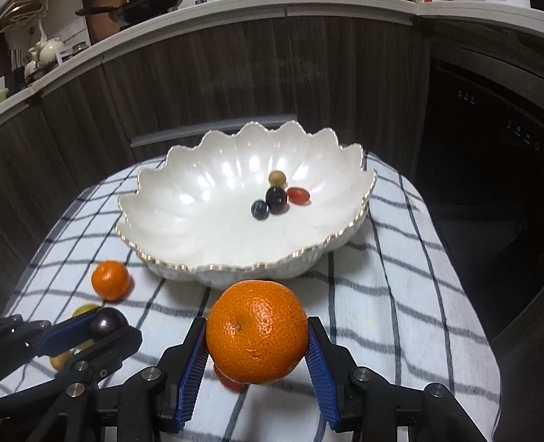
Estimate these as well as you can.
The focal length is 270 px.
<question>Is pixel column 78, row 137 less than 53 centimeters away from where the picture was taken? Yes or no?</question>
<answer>no</answer>
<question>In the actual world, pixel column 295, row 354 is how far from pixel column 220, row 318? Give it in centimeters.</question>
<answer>3.4 centimeters</answer>
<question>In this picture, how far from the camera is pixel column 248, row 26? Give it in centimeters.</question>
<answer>58.3 centimeters</answer>
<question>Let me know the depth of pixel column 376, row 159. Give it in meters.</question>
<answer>0.401 meters</answer>
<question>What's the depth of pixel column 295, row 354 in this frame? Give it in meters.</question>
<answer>0.093 meters</answer>
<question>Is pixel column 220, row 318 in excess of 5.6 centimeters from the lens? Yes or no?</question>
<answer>yes</answer>
